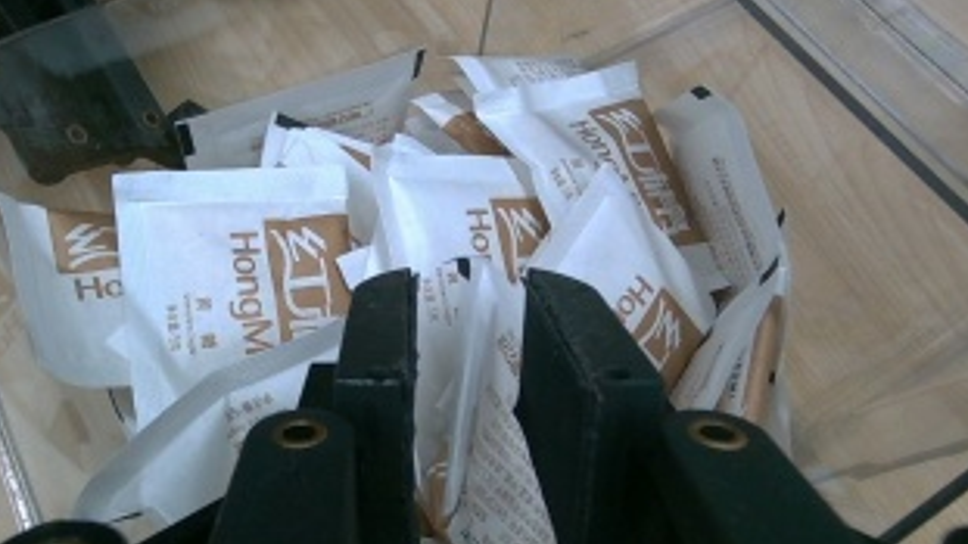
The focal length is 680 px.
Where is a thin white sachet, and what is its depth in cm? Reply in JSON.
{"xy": [238, 231], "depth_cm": 14.4}
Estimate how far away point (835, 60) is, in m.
0.114
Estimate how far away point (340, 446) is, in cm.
6.8
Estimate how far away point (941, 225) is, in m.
0.231
